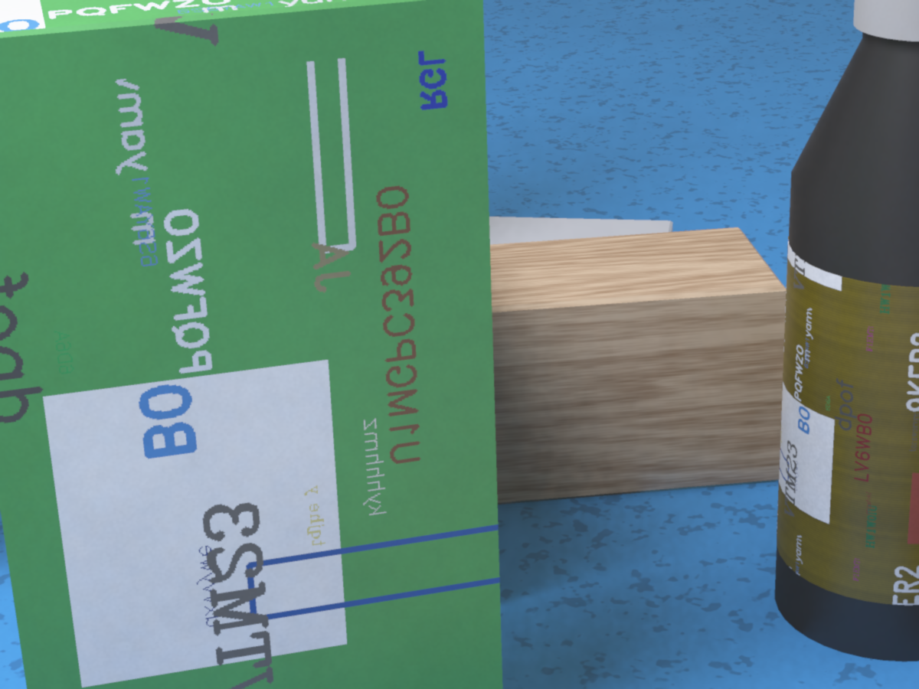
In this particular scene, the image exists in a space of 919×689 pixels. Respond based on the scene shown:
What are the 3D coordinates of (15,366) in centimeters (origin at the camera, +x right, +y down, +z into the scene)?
(-7.7, 0.4, 31.8)

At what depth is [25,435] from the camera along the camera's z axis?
0.323 metres

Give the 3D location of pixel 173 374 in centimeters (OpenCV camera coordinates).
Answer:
(-5.1, 0.5, 32.6)

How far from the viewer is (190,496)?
336 mm

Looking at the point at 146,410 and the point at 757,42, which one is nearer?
the point at 146,410

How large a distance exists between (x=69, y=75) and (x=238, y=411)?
6.8 centimetres

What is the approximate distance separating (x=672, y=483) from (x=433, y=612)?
15.4cm

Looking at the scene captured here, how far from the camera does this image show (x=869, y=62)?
386 millimetres

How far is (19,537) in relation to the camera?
0.330m

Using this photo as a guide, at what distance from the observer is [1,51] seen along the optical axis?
0.976ft

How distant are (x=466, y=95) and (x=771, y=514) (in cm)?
20.5

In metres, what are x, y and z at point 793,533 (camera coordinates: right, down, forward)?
(0.077, 0.044, 0.427)

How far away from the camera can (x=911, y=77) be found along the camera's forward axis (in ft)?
1.246

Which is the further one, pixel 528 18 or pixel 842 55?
pixel 528 18

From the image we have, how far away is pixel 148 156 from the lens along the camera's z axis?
31.0 cm

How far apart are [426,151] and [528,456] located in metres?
0.181

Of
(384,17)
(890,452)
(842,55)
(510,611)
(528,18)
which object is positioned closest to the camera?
(384,17)

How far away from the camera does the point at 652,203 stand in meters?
0.722

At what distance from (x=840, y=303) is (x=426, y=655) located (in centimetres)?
11.7

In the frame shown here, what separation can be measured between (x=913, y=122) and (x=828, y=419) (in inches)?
2.71

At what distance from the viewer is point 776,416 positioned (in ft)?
1.620

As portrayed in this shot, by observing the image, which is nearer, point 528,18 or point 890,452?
point 890,452

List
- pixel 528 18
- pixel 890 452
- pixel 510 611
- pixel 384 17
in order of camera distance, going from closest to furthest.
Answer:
pixel 384 17, pixel 890 452, pixel 510 611, pixel 528 18
